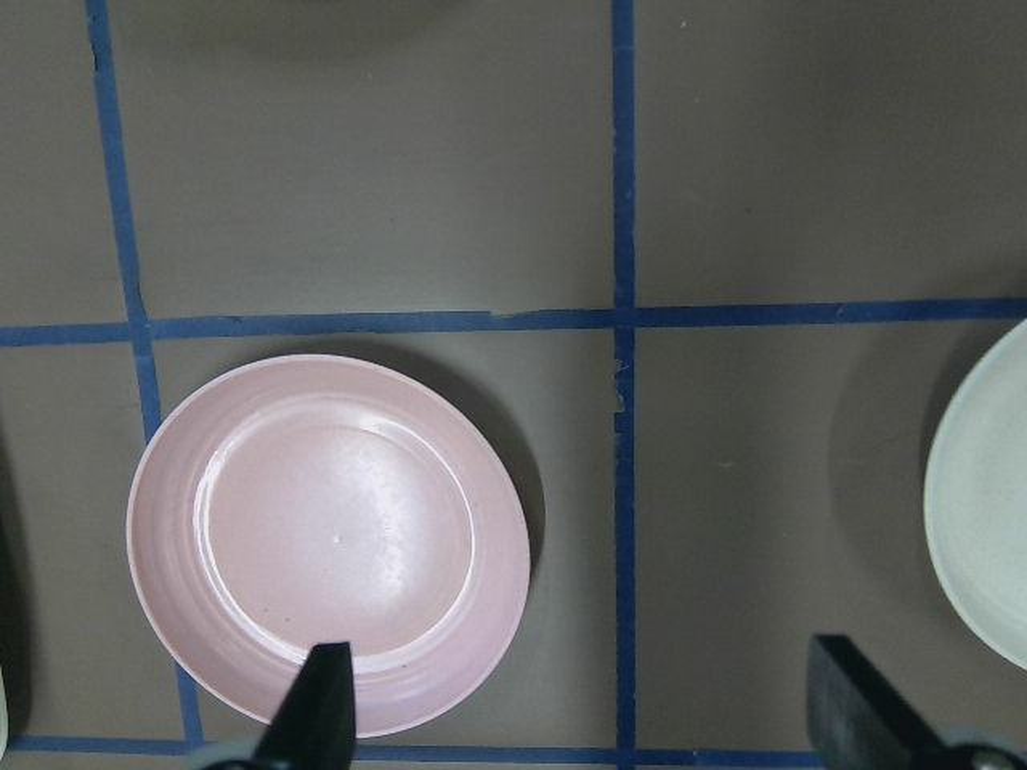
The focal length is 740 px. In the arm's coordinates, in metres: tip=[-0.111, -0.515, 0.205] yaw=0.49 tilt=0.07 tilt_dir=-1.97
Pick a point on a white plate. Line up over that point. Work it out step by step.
White plate: pixel (974, 488)
Where the gripper would land: (568, 433)
Error right in the image: about 0.197 m
Error up in the image: about -0.027 m
Image right, in the arm's axes = (cos(yaw), sin(yaw)) = (cos(0.49), sin(0.49)) = (0.882, 0.471)
Image up, in the arm's axes = (-sin(yaw), cos(yaw)) = (-0.471, 0.882)
Move = error right * image right + error up * image up = 0.197 * (0.882, 0.471) + (-0.027) * (-0.471, 0.882) = (0.186, 0.069) m
New position = tip + move = (-0.111, -0.515) + (0.186, 0.069) = (0.075, -0.446) m
Distance to move = sqrt(0.186^2 + 0.069^2) = 0.198 m
Lined up to begin with (within 0.02 m)? 0.198 >= 0.02, so no
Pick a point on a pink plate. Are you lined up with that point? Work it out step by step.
Pink plate: pixel (315, 501)
Where the gripper would land: (568, 433)
Error right in the image: about -0.132 m
Error up in the image: about -0.035 m
Image right, in the arm's axes = (cos(yaw), sin(yaw)) = (cos(0.49), sin(0.49)) = (0.882, 0.471)
Image up, in the arm's axes = (-sin(yaw), cos(yaw)) = (-0.471, 0.882)
Move = error right * image right + error up * image up = -0.132 * (0.882, 0.471) + (-0.035) * (-0.471, 0.882) = (-0.100, -0.093) m
New position = tip + move = (-0.111, -0.515) + (-0.100, -0.093) = (-0.211, -0.608) m
Distance to move = sqrt((-0.100)^2 + (-0.093)^2) = 0.137 m
Lined up (within 0.02 m)? 0.137 >= 0.02, so no
